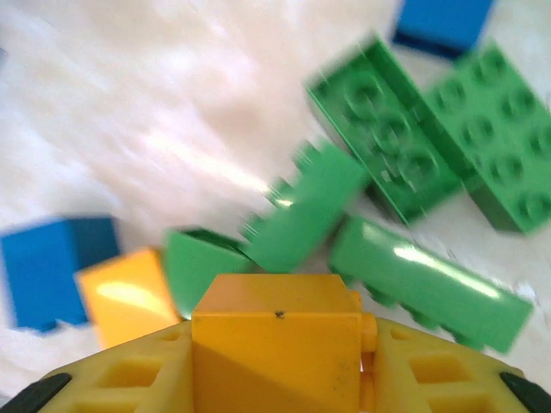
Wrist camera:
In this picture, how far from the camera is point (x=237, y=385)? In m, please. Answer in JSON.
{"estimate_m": 0.075}
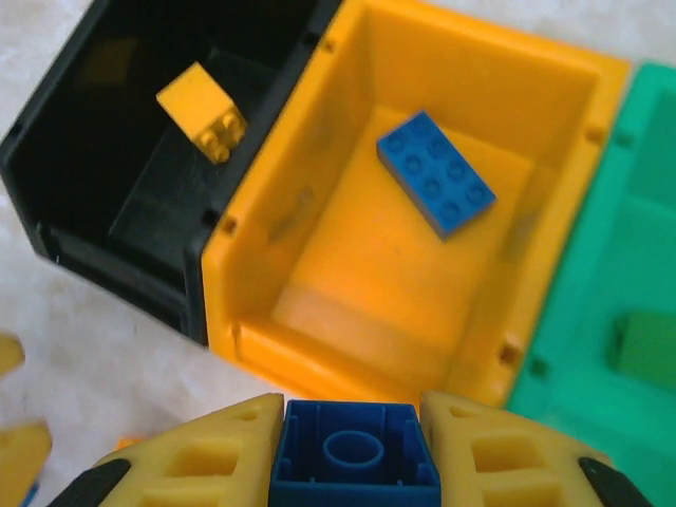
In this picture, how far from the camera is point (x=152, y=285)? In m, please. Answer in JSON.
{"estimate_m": 0.203}
